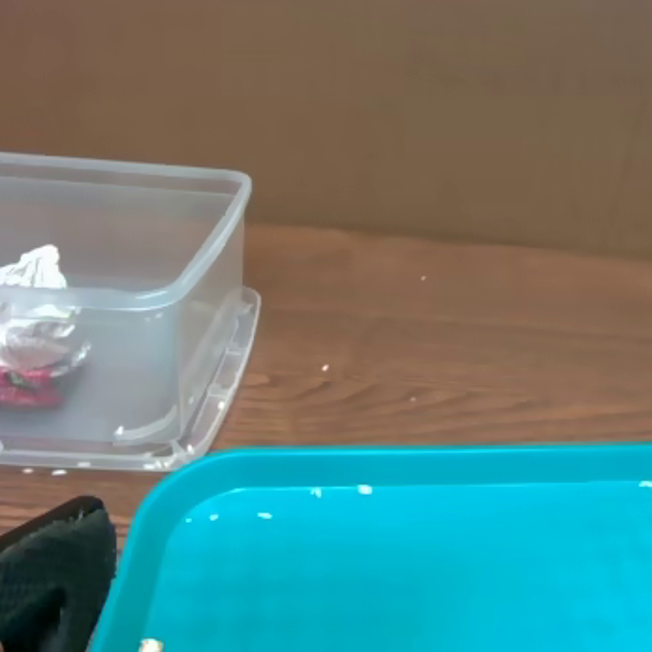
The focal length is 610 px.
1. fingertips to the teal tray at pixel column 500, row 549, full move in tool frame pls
Right by 4.5 cm, down by 15.8 cm, forward by 14.3 cm.
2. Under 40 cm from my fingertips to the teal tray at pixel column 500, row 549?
Yes.
